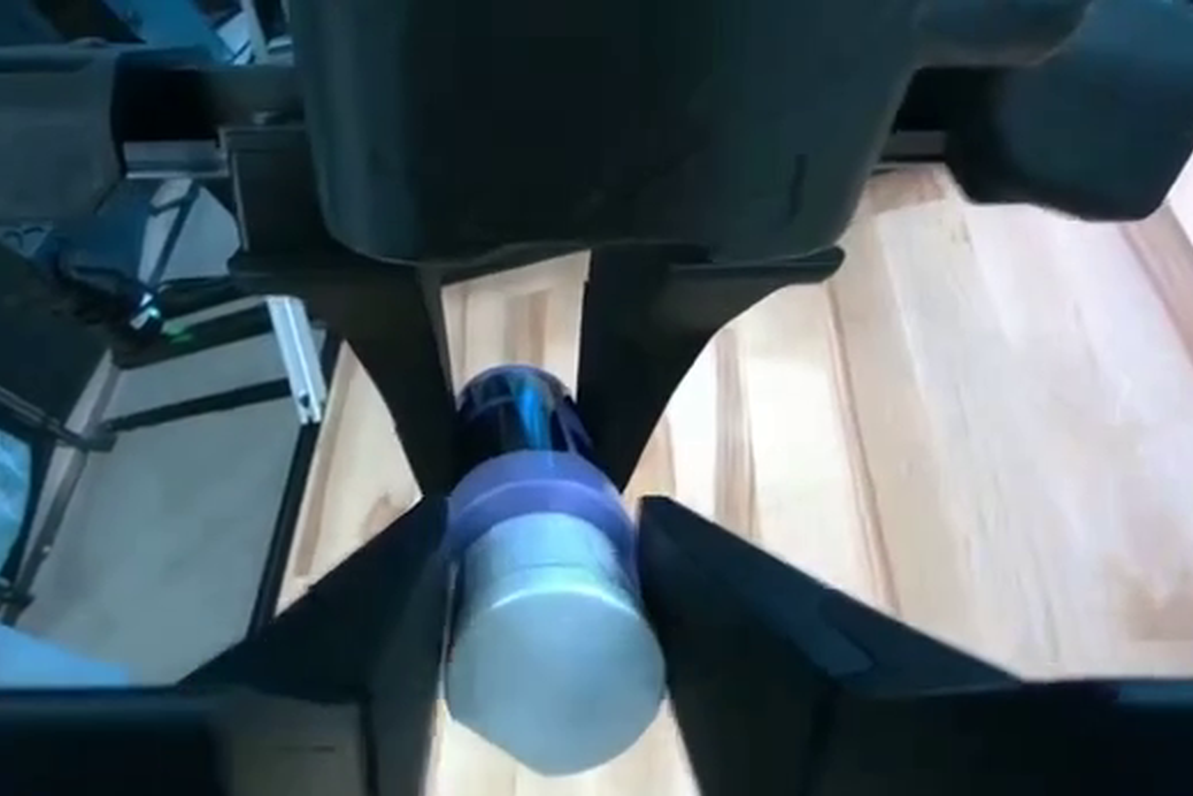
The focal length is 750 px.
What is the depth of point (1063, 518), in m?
0.332
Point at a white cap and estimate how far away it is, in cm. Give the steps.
Pixel: (539, 633)
Edge pixels: (555, 514), (555, 774)
Apparent span = 774 - 514 = 260 px
Physical span ≈ 3.3 cm
Depth = focal length · physical span / apparent span = 750 · 3.3 / 260 = 9.5 cm
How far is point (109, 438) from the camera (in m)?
2.206
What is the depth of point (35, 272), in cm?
64.4
